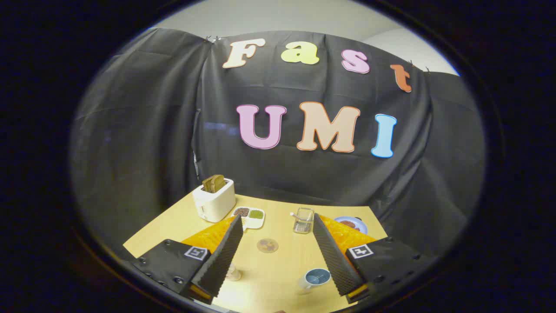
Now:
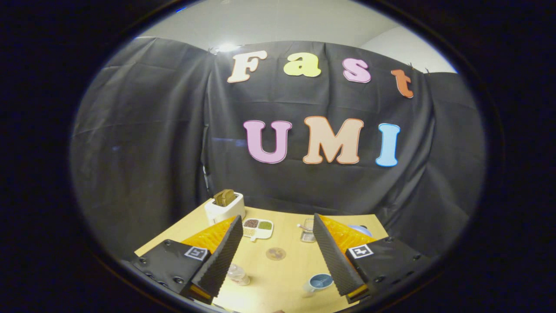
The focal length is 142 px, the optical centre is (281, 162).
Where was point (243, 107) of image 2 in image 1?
[237, 92]
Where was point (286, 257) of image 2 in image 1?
[278, 249]
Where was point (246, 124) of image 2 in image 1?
[239, 108]
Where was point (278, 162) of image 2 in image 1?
[270, 148]
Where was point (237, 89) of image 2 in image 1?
[232, 74]
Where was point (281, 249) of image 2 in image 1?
[273, 240]
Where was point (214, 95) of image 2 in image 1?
[208, 80]
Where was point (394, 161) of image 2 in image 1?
[390, 153]
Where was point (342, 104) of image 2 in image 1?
[339, 92]
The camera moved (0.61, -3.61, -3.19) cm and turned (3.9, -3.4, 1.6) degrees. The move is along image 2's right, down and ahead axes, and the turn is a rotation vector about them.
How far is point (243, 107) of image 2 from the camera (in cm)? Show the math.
Match in image 1: (237, 92)
Lens distortion: too large to triangulate
Depth by eye ≈ 86.1 cm
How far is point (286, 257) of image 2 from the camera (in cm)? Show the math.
Match in image 1: (278, 249)
Lens distortion: too large to triangulate
Depth by eye ≈ 45.6 cm
